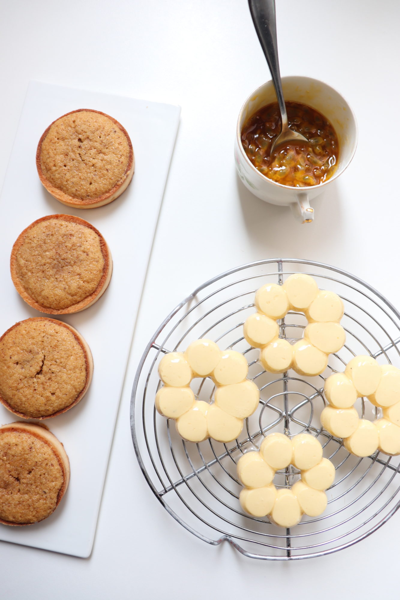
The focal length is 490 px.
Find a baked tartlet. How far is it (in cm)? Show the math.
Position in the image: (61, 264)
Opposite edges: (10, 265), (111, 264)
Apparent size = √((111 − 10)² + (265 − 264)²) = 101 px
Physical size ≈ 7.7 cm
Distance = focal length × physical size / apparent size = 490 × 7.7 / 101 = 37.4 cm
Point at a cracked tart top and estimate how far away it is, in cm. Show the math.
Position in the image: (85, 159)
Opposite edges: (67, 113), (102, 204)
Apparent size = √((102 − 67)² + (204 − 113)²) = 97 px
Physical size ≈ 7.6 cm
Distance = focal length × physical size / apparent size = 490 × 7.6 / 97 = 38.4 cm
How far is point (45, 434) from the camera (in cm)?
37.2
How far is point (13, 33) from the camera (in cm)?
40.5
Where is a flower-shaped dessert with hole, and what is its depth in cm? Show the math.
Position in the image: (225, 394)
Opposite edges: (169, 353), (242, 427)
Apparent size = √((242 − 169)² + (427 − 353)²) = 104 px
Physical size ≈ 7.4 cm
Distance = focal length × physical size / apparent size = 490 × 7.4 / 104 = 34.9 cm
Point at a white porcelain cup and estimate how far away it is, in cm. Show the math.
Position in the image: (317, 102)
Opposite edges: (272, 203), (321, 81)
Apparent size = √((321 − 272)² + (203 − 81)²) = 131 px
Physical size ≈ 9.3 cm
Distance = focal length × physical size / apparent size = 490 × 9.3 / 131 = 34.8 cm
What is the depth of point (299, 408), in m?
0.385
